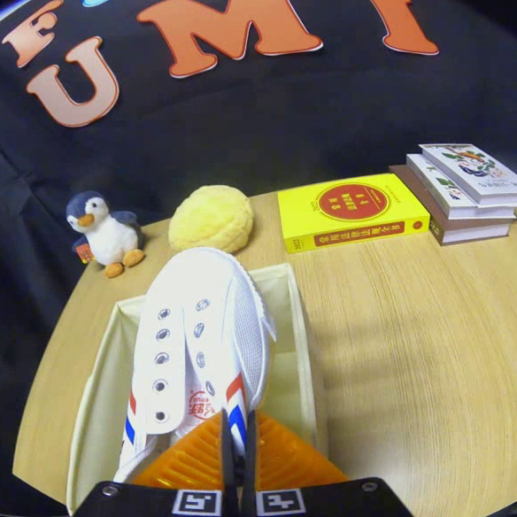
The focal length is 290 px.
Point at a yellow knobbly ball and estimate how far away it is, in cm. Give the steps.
Position in the image: (212, 218)
Opposite edges: (171, 217), (254, 220)
Apparent size = √((254 − 171)² + (220 − 217)²) = 83 px
True size ≈ 14.8 cm
Depth = focal length × true size / apparent size = 290 × 14.8 / 83 = 51.7 cm
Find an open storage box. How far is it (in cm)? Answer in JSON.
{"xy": [304, 354], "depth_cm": 18.3}
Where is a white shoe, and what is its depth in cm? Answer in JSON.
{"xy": [192, 345], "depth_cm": 15.7}
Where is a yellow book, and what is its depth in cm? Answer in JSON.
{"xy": [351, 212], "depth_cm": 46.5}
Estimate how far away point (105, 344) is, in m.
0.269
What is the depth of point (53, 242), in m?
0.847
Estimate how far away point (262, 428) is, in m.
0.121
